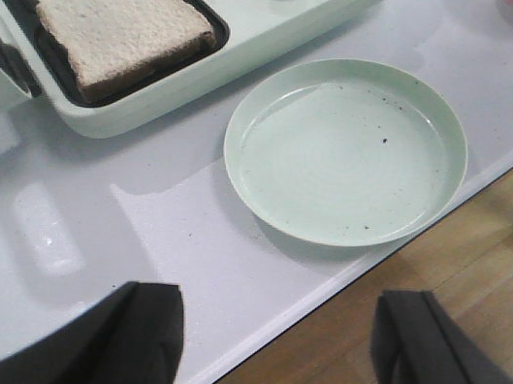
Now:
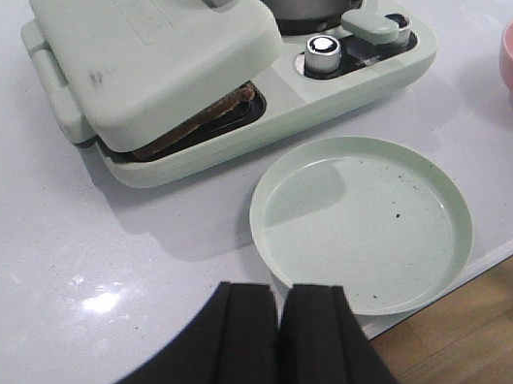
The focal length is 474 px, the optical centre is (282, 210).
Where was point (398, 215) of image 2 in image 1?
[384, 140]
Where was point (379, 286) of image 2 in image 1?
[370, 216]
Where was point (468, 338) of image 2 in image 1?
[468, 270]
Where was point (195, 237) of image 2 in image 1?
[168, 185]
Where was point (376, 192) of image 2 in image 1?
[360, 118]
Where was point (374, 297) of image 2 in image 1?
[366, 228]
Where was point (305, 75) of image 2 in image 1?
out of view
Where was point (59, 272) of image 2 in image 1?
[25, 236]
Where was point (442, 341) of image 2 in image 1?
[442, 275]
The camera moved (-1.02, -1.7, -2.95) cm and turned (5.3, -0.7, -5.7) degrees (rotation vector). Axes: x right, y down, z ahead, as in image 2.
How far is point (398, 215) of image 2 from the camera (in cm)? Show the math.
Same point in image 1: (384, 140)
Lens distortion: small
With the camera's turn undone = (384, 140) rotated by (-5.3, 0.7, 5.7) degrees = (393, 195)
Parallax in y = 195 - 215 = -20 px
Pixels from centre = 195 - 210 = -15 px
Depth = (focal length · move down - pixels from centre · move ahead) / parallax = (474 · (-1.7) - (-15) · (-2.95)) / (-20) = (-805.8 - 44.25) / (-20) = -850.05 / (-20) = 42.5 cm
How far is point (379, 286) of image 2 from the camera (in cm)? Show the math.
Same point in image 1: (370, 216)
Lens distortion: small
With the camera's turn undone = (370, 216) rotated by (-5.3, 0.7, 5.7) degrees = (373, 269)
Parallax in y = 269 - 286 = -17 px
Pixels from centre = 269 - 210 = 59 px
Depth = (focal length · move down - pixels from centre · move ahead) / parallax = (474 · (-1.7) - 59 · (-2.95)) / (-17) = (-805.8 - (-174.05)) / (-17) = -631.75 / (-17) = 37.2 cm
